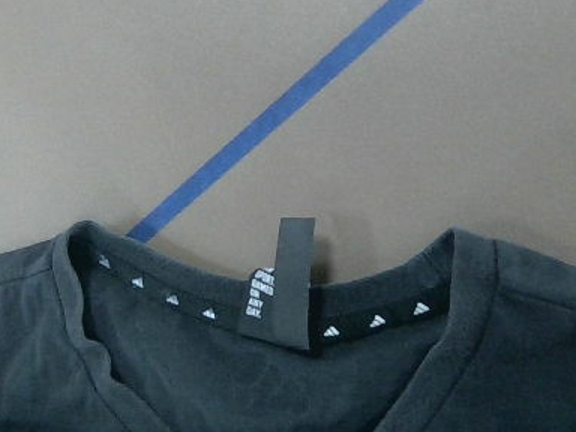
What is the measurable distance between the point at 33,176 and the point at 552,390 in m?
0.261

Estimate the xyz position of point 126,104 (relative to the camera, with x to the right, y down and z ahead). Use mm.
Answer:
(-78, -54, 333)

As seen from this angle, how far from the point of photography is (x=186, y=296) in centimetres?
31.4

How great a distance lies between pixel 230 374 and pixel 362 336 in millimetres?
62

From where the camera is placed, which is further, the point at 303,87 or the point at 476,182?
the point at 303,87

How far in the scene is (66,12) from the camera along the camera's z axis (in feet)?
1.140

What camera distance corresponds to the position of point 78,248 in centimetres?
33.6

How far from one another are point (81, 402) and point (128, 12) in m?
0.190

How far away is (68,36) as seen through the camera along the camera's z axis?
1.137 ft

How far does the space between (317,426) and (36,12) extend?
247 mm

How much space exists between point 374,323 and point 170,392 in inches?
3.96

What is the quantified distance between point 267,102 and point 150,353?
12.6cm

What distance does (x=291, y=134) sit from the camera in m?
0.302

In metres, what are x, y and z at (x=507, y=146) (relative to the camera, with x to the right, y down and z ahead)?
(0.085, -0.027, 0.269)

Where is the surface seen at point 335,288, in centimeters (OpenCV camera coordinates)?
(1.9, 3.0, 28.5)

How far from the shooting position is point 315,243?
0.974ft

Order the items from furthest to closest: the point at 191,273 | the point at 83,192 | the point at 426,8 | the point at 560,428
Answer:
1. the point at 83,192
2. the point at 191,273
3. the point at 426,8
4. the point at 560,428

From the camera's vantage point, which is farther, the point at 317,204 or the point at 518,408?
the point at 317,204

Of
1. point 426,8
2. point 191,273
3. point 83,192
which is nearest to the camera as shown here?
point 426,8

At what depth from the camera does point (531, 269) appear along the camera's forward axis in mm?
254

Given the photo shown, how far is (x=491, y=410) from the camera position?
263 mm

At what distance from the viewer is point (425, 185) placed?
281 mm

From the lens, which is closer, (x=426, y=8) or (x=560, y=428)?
(x=560, y=428)
